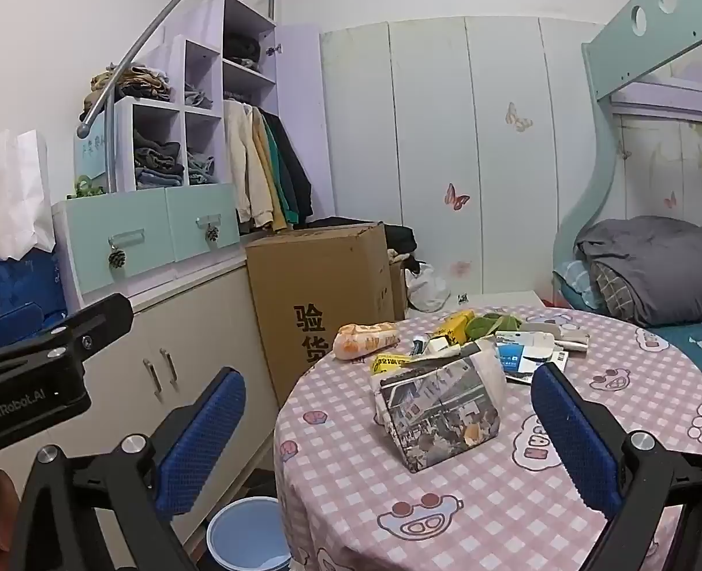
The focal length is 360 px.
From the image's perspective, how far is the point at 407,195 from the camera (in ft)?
5.598

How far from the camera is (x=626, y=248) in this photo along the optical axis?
108.1cm

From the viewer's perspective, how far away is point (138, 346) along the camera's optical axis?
77.9cm

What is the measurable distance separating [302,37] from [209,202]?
43.19 inches

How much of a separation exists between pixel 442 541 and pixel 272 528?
79.3 centimetres

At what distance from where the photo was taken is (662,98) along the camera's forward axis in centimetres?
109.8

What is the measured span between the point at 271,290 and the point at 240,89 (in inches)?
43.19

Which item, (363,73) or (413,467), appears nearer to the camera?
(413,467)

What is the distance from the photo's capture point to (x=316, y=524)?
0.260 metres

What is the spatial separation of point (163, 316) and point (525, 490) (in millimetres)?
916

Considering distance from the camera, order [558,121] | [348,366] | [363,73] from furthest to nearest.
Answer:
[363,73] > [558,121] > [348,366]

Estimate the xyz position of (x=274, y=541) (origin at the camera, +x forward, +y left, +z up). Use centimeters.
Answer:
(79.0, 23.3, -71.1)

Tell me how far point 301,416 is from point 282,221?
111.3 cm

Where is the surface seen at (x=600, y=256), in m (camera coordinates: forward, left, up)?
(1.181, -1.003, 0.105)

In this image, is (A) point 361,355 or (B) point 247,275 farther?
(B) point 247,275

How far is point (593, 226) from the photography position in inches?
55.01

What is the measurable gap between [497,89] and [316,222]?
110.8cm

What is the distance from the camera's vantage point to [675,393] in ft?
0.888

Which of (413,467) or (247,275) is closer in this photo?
(413,467)

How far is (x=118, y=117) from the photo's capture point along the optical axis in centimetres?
81.1

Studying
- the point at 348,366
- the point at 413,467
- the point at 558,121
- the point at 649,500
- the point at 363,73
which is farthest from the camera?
the point at 363,73

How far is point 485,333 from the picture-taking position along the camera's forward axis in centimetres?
50.7

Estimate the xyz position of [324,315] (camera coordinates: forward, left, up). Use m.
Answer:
(1.200, 0.089, -0.102)
